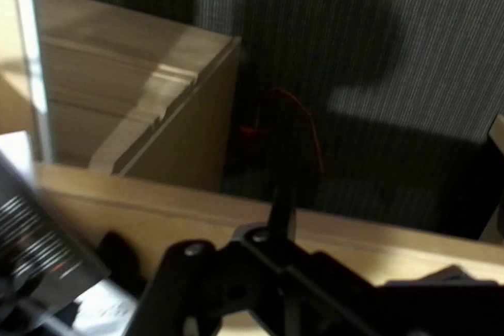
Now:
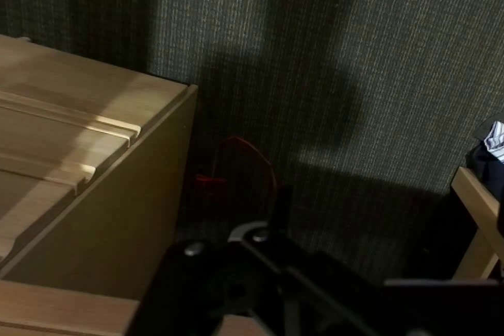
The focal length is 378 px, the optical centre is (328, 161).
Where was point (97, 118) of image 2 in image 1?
[160, 65]
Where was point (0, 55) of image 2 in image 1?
[64, 12]
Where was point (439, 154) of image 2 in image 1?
[478, 101]
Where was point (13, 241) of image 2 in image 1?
[112, 165]
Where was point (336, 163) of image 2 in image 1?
[374, 113]
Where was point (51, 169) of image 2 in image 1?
[130, 108]
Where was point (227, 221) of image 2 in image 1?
[270, 169]
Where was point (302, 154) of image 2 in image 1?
[341, 104]
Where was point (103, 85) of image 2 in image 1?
[158, 37]
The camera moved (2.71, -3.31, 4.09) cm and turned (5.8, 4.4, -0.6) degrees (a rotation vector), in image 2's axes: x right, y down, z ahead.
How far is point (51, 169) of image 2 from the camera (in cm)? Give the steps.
Match in image 1: (130, 108)
Lens distortion: small
With the camera's turn undone = (130, 108) rotated by (-5.8, -4.4, 0.6) degrees = (94, 143)
Disparity in x = 94 − 51 = 43 px
Pixels from centre = 94 − 328 = -234 px
Depth = (focal length × move right − pixels from centre × move ahead) ÷ disparity = (378 × 2.71 − (-234) × 4.09) ÷ 43 = (1024.38 − (-957.06)) ÷ 43 = 1981.44 ÷ 43 = 46.1 cm
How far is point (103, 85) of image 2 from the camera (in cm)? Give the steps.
Match in image 1: (158, 37)
Lens distortion: small
With the camera's turn undone = (158, 37) rotated by (-5.8, -4.4, 0.6) degrees = (128, 72)
Disparity in x = 128 − 103 = 25 px
Pixels from centre = 128 − 328 = -200 px
Depth = (focal length × move right − pixels from centre × move ahead) ÷ disparity = (378 × 2.71 − (-200) × 4.09) ÷ 25 = (1024.38 − (-818)) ÷ 25 = 1842.38 ÷ 25 = 73.7 cm
